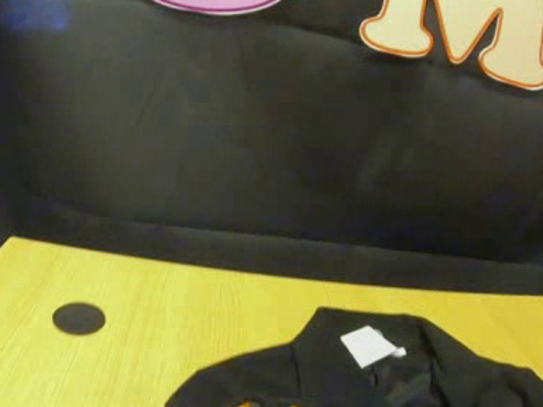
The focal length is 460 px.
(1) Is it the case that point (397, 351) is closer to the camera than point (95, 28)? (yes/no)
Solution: Yes.
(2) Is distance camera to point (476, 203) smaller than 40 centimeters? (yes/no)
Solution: No.
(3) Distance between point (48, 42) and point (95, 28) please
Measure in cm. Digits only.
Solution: 7.5
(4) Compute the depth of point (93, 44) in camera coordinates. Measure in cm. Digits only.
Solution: 56.0
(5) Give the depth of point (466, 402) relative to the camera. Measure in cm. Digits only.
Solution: 31.8
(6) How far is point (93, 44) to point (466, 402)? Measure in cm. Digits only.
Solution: 65.6
